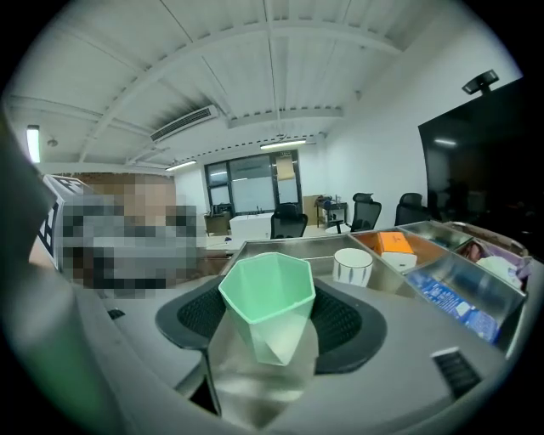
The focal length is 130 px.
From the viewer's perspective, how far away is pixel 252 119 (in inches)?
88.43

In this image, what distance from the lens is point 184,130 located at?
5.912 feet

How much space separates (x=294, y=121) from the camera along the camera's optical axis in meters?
2.548

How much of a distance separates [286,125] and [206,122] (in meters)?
1.894

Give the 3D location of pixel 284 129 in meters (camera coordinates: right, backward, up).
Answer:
(0.413, -2.951, 2.250)

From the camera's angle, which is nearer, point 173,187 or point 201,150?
point 201,150

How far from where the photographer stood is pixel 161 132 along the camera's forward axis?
1.704 meters

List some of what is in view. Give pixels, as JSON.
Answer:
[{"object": "pale green faceted cup", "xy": [269, 306]}]

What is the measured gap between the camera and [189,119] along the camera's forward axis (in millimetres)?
1600

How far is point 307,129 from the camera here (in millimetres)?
3002

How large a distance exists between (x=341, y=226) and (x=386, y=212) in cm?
83.8

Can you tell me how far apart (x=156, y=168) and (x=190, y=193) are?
1.489 m

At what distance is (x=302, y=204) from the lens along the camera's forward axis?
390.6cm

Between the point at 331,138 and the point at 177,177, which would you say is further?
the point at 177,177

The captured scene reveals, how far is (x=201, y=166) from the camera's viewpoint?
161.92 inches

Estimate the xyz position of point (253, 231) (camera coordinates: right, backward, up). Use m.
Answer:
(-0.424, -3.669, -0.445)

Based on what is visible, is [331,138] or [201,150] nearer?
[331,138]

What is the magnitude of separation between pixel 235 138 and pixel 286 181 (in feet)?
6.652
